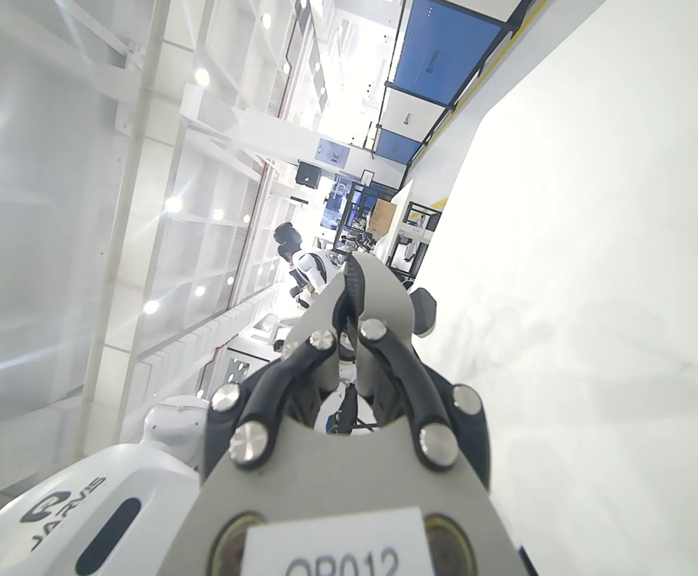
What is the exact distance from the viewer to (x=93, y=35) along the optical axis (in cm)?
227.0

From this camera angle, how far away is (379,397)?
0.270 ft

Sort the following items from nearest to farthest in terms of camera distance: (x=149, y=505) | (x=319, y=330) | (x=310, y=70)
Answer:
(x=319, y=330), (x=149, y=505), (x=310, y=70)

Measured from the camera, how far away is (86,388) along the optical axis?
9.485 ft

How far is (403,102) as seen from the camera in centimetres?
353.8

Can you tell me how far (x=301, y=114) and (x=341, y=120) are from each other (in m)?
0.856

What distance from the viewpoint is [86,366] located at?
2953 mm

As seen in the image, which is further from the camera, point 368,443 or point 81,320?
point 81,320

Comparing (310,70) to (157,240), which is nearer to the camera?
(157,240)

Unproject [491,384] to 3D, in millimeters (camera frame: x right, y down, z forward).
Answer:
(166, 132, 294)

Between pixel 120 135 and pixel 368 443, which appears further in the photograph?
pixel 120 135

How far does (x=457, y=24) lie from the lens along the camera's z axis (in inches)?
92.44

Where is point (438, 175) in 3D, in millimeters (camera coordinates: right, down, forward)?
(1076, -1248, 3105)

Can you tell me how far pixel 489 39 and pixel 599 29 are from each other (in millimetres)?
3018

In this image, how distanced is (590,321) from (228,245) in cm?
542.5

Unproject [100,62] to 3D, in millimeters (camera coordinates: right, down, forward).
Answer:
(-2530, -2103, 2383)

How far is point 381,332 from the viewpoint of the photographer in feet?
0.277

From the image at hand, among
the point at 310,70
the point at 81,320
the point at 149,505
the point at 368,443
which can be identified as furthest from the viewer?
the point at 310,70

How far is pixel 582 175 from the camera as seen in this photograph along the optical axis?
10.44 inches

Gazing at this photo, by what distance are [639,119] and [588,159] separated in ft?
0.150

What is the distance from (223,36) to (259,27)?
595 mm

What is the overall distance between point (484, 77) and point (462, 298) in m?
3.264

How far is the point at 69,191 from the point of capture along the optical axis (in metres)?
2.380
